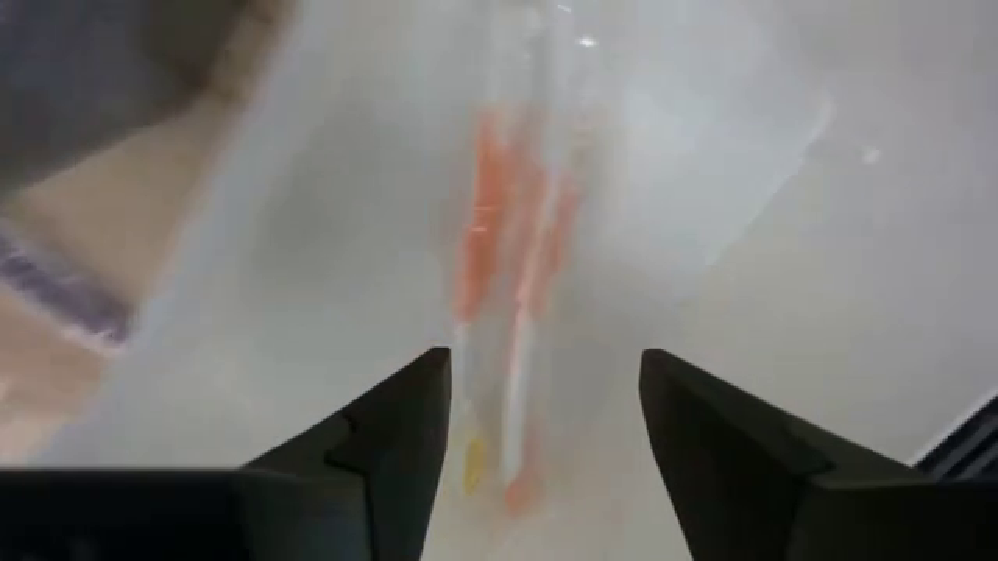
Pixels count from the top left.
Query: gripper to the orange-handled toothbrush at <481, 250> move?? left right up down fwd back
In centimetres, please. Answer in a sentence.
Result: The gripper-frame move from the fingertips to the orange-handled toothbrush at <481, 250> is 1.6 centimeters left, 1.1 centimeters up and 5.3 centimeters forward.
